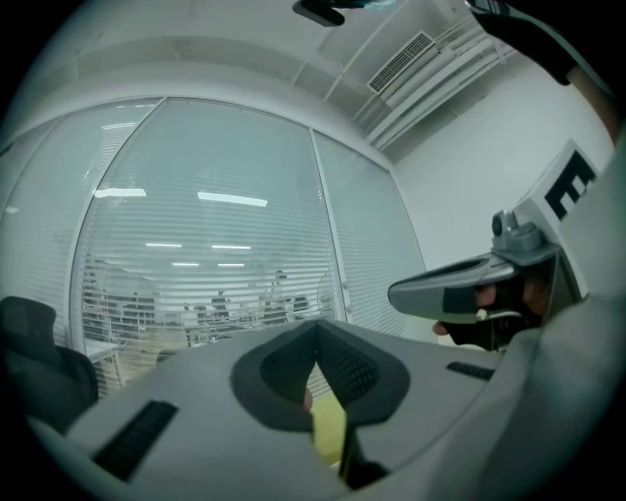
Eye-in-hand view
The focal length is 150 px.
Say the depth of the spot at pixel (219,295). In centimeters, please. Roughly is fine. 38 cm
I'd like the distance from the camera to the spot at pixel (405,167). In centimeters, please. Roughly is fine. 122 cm
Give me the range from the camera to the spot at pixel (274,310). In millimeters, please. 452 mm
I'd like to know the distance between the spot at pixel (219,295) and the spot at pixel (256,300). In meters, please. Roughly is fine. 0.11 m
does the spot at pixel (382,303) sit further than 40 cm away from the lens yes
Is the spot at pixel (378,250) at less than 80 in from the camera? yes
